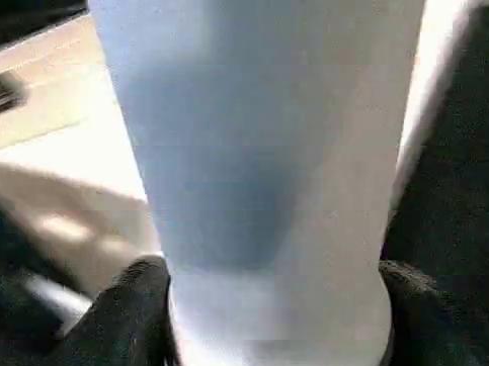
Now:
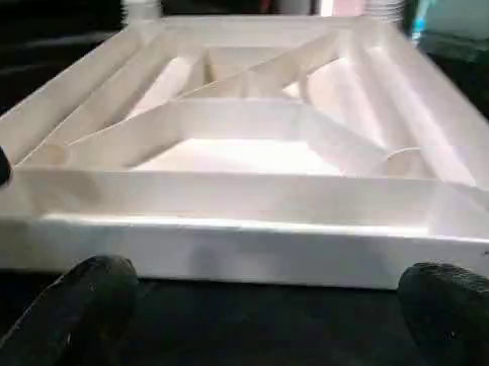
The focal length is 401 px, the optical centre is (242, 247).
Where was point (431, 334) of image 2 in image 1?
on the gripper
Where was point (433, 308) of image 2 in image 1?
on the gripper
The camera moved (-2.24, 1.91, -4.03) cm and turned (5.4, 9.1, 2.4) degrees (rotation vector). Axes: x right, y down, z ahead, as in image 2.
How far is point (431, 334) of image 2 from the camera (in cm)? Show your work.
In image 1: it moves with the camera, so can't triangulate
Depth ≈ 8.5 cm
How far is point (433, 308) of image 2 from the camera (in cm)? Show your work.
In image 1: it moves with the camera, so can't triangulate
Depth ≈ 8.4 cm
